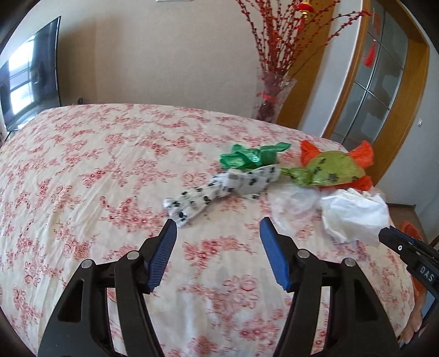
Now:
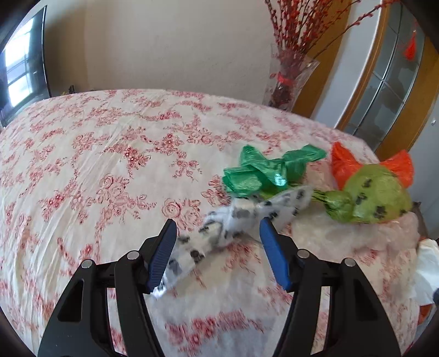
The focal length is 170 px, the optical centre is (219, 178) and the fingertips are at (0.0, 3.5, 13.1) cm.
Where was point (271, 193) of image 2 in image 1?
[252, 168]
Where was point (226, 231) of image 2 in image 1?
[224, 186]
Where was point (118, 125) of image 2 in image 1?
[143, 129]
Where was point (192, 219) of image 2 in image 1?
[201, 183]
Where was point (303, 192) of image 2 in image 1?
[274, 169]
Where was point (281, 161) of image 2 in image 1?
[258, 149]
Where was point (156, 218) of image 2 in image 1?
[177, 182]
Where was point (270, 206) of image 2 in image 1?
[251, 175]
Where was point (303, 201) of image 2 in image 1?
[275, 174]
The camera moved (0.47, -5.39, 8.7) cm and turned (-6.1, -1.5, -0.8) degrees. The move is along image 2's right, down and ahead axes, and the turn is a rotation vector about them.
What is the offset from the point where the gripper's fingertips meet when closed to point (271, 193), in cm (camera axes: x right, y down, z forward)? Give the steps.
Match in image 1: (252, 168)
Lens distortion: small
With the camera's turn undone = (252, 168) rotated by (6.1, 1.5, 0.8) degrees = (257, 150)
Disparity in y = 150 − 193 = -43 px
Pixels from centre = 150 − 178 = -28 px
Depth = (focal length × move down − pixels from centre × move ahead) ÷ disparity = (170 × (-5.39) − (-28) × 8.7) ÷ (-43) = (-916.3 − (-243.6)) ÷ (-43) = -672.7 ÷ (-43) = 15.6 cm
Right of the camera ≈ 5.0 cm
Down from the camera ≈ 1.4 cm
From the fingertips = (right, down, depth) − fingertips = (5.0, 1.4, 15.6) − (0.0, 3.5, 13.1) = (5.0, -2.1, 2.5) cm
Would the fingertips close on that exact spot? no
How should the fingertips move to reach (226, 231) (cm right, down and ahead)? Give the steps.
Match in image 1: (224, 186)
Lens distortion: small
With the camera's turn undone = (224, 186) rotated by (6.1, 1.5, 0.8) degrees = (228, 168)
Disparity in y = 168 − 231 = -63 px
Pixels from centre = 168 − 178 = -10 px
Depth = (focal length × move down − pixels from centre × move ahead) ÷ disparity = (170 × (-5.39) − (-10) × 8.7) ÷ (-63) = (-916.3 − (-87)) ÷ (-63) = -829.3 ÷ (-63) = 13.2 cm
Right of the camera ≈ 0.6 cm
Down from the camera ≈ 4.3 cm
From the fingertips = (right, down, depth) − fingertips = (0.6, 4.3, 13.2) − (0.0, 3.5, 13.1) = (0.6, 0.8, 0.1) cm
Would the fingertips close on that exact spot? yes
